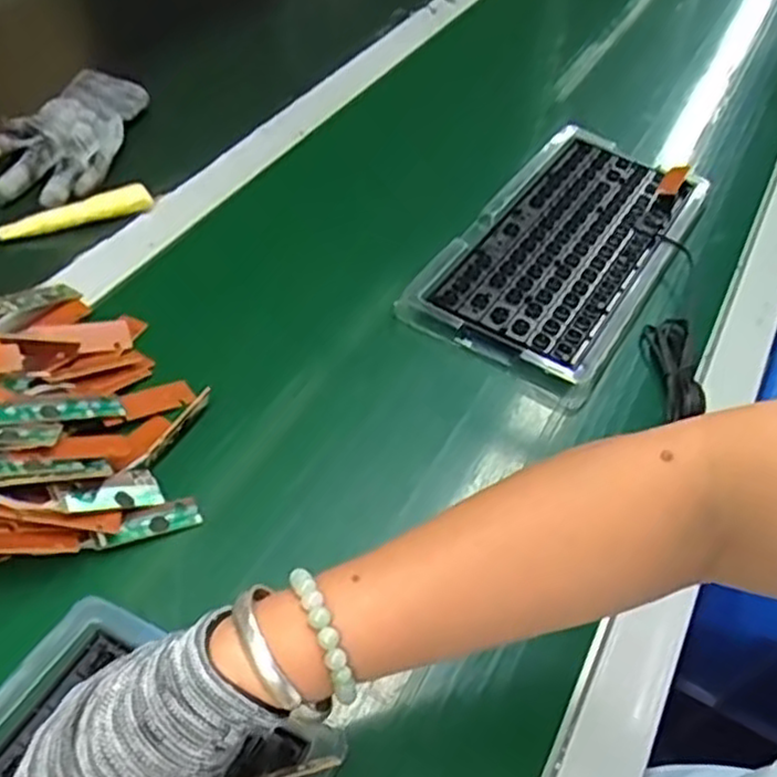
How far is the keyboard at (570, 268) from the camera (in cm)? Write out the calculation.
Opposite edges: (687, 168), (544, 401)
Real span ≈ 22.8 cm
Span in pixels = sqrt((687 - 544)^2 + (401 - 168)^2) = 273 px
Focal length ≈ 770 px
Depth = focal length * real span / span in pixels = 770 * 22.8 / 273 = 64.3 cm
